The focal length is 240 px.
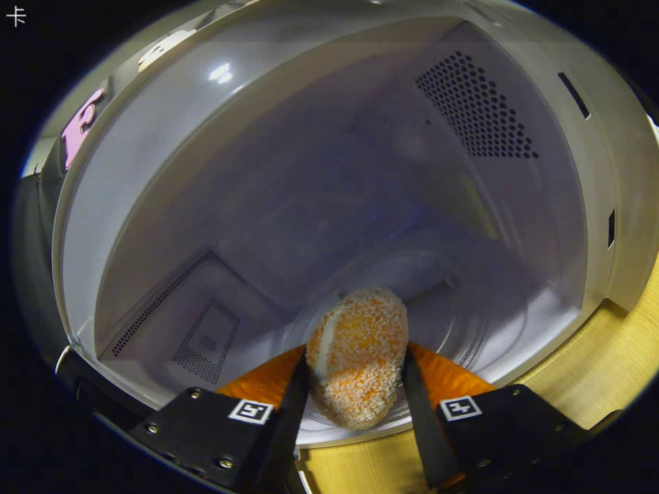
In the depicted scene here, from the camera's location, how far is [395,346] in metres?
0.105

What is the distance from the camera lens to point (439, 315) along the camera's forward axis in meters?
0.160

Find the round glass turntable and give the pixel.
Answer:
(462,309)

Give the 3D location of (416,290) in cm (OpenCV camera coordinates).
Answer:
(8.2, 4.7, 20.2)

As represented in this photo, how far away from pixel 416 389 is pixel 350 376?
34mm

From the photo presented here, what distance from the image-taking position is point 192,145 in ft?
0.306

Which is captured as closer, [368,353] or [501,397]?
[501,397]

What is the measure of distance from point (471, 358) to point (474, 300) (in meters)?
0.054

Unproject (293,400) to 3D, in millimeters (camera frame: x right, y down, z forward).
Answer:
(-17, 72, 75)

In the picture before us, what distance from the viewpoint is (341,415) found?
8.8 centimetres

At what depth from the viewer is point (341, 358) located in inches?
4.06

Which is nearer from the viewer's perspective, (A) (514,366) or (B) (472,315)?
(A) (514,366)

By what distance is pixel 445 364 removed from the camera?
8.7 cm

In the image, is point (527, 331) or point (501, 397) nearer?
point (501, 397)

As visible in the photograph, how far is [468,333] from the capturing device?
5.01 inches

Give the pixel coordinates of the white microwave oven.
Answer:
(324, 201)

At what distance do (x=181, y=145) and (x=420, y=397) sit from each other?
0.558 feet

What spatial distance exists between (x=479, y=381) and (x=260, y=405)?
8.9cm

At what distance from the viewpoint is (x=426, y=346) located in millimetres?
149
